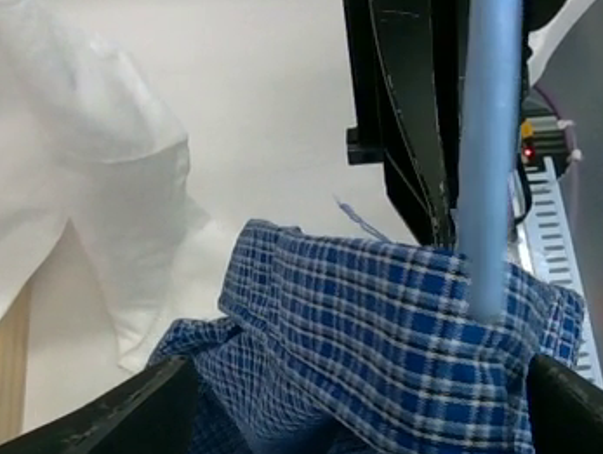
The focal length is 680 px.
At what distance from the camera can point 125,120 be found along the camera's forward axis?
432 millimetres

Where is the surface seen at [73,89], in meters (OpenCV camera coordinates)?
(-0.125, -0.075, 0.391)

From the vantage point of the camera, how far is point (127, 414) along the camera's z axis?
109 mm

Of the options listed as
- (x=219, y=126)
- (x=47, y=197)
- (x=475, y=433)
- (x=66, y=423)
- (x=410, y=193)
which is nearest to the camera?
(x=66, y=423)

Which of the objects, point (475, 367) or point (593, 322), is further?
point (593, 322)

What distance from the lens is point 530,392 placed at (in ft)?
0.45

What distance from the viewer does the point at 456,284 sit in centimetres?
13.9

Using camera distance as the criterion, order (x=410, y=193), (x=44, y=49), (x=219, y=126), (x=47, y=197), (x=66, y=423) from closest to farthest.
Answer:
(x=66, y=423) → (x=410, y=193) → (x=44, y=49) → (x=47, y=197) → (x=219, y=126)

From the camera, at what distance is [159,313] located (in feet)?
1.86

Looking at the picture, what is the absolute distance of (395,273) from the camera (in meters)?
0.15

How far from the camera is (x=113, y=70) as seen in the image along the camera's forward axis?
0.45 metres

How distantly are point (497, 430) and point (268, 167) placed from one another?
51.0cm

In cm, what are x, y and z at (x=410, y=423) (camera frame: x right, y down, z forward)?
(2.3, 4.1, 13.7)

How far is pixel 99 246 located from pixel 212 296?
4.52 inches

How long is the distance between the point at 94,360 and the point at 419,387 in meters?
0.47

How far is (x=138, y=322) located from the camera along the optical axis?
1.832ft

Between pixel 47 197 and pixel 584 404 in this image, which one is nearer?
pixel 584 404

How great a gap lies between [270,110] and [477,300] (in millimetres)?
538

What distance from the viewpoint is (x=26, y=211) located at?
52.1 cm

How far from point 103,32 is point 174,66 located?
0.09m

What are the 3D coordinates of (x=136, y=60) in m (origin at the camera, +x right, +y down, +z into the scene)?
(-0.159, -0.160, 0.687)

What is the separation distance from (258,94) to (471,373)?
1.825ft

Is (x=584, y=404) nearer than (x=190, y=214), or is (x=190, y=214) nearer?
(x=584, y=404)
